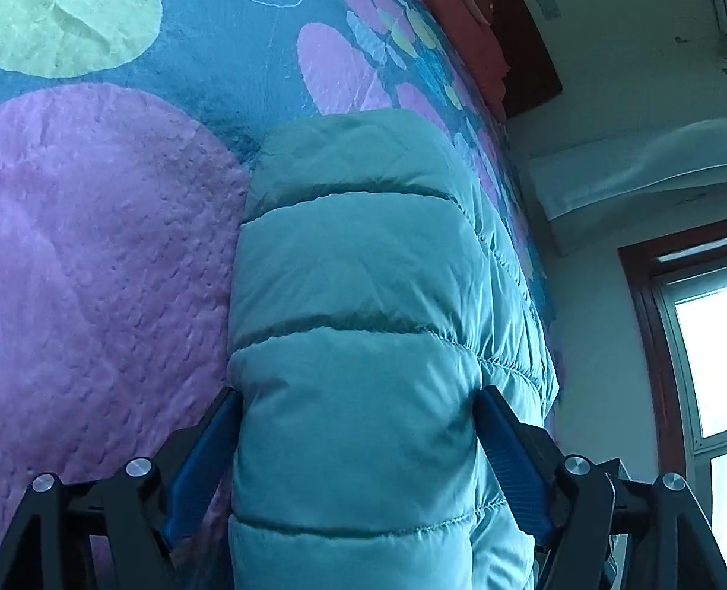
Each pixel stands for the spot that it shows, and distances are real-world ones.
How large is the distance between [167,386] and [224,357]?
0.087 feet

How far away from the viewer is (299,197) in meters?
0.130

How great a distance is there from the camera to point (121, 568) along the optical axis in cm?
4.0

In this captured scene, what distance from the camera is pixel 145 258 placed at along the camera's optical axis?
105 millimetres

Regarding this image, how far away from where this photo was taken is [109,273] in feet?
0.304

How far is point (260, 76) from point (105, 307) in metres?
0.149

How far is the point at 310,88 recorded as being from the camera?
21.0 cm

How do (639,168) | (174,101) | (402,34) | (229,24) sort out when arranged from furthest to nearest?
(639,168) → (402,34) → (229,24) → (174,101)

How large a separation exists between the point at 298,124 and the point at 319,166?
0.037 metres

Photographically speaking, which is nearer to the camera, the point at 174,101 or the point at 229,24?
the point at 174,101

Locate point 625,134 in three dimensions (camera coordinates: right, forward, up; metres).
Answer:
(0.692, 0.713, 0.427)

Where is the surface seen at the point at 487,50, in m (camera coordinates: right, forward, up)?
(0.460, 1.078, 0.909)

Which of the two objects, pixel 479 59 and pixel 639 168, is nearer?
pixel 639 168

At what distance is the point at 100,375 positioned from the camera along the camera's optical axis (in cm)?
8.4

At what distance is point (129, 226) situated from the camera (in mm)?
101

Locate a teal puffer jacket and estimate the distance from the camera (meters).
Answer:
(361, 271), 0.108 meters

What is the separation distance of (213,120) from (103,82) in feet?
0.183

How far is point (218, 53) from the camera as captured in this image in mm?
145

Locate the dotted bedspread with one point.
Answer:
(63,271)
